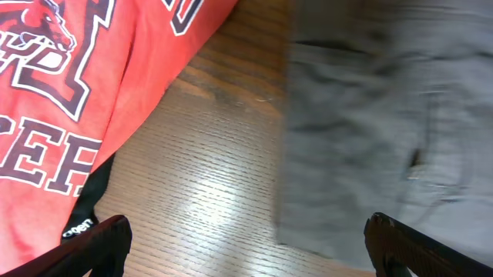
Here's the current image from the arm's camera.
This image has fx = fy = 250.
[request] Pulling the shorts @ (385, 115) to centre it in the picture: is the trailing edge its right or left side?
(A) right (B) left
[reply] (A) right
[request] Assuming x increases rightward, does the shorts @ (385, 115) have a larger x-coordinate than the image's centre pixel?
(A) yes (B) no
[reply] (A) yes
